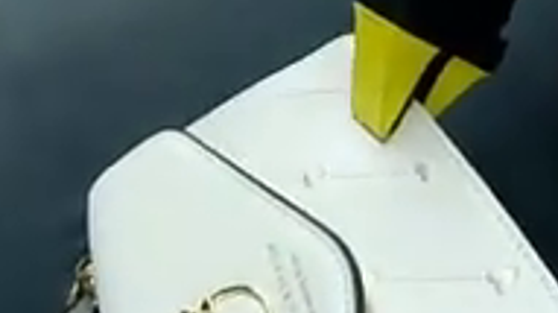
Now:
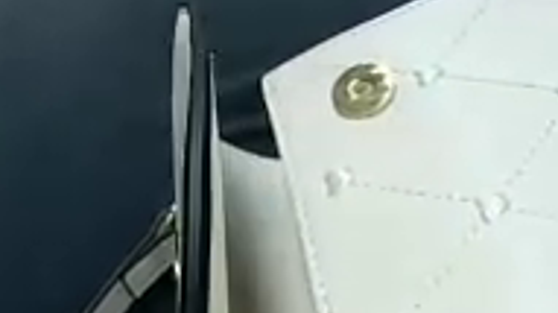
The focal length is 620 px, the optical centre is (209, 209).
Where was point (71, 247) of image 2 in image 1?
out of view
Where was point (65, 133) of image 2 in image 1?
out of view
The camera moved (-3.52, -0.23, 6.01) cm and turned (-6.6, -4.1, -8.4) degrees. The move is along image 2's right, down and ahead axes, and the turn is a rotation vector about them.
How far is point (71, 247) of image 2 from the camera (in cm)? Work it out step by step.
Match in image 1: out of view, so can't triangulate
Depth ~ 24.5 cm
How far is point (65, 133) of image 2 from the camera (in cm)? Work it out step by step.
Match in image 1: out of view, so can't triangulate
Depth ~ 29.2 cm
